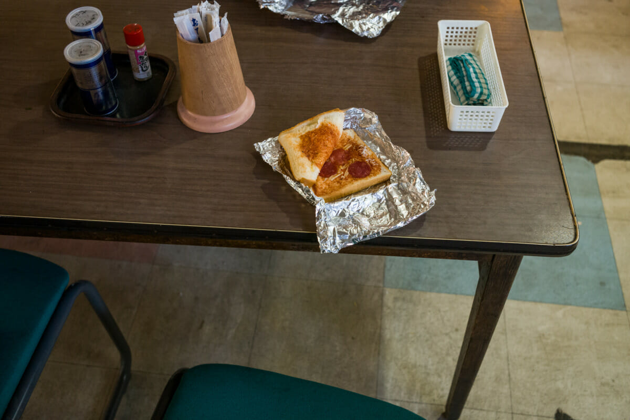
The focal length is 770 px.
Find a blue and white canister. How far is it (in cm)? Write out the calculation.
Location: (91, 76)
Edges: (77, 40), (106, 114)
Span in the image = sqrt((106 - 77)**2 + (114 - 40)**2) = 79 px
Physical span ~ 12.0 cm
Depth = focal length * physical span / span in the image = 770 * 12.0 / 79 = 117.0 cm
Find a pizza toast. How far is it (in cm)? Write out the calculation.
Location: (349, 169)
Edges: (314, 194), (373, 151)
Span in the image = sqrt((373 - 314)**2 + (194 - 151)**2) = 73 px
Physical span ~ 10.2 cm
Depth = focal length * physical span / span in the image = 770 * 10.2 / 73 = 107.6 cm
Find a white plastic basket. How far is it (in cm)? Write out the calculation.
Location: (490, 66)
Edges: (461, 20), (481, 131)
Span in the image = sqrt((481 - 461)**2 + (131 - 20)**2) = 113 px
Physical span ~ 17.6 cm
Depth = focal length * physical span / span in the image = 770 * 17.6 / 113 = 119.9 cm
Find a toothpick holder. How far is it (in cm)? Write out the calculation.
Location: (213, 85)
Edges: (204, 43), (221, 131)
Span in the image = sqrt((221 - 204)**2 + (131 - 43)**2) = 90 px
Physical span ~ 13.2 cm
Depth = focal length * physical span / span in the image = 770 * 13.2 / 90 = 112.9 cm
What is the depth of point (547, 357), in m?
1.50
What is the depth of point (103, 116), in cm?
118.0
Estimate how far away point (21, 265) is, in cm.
121.7
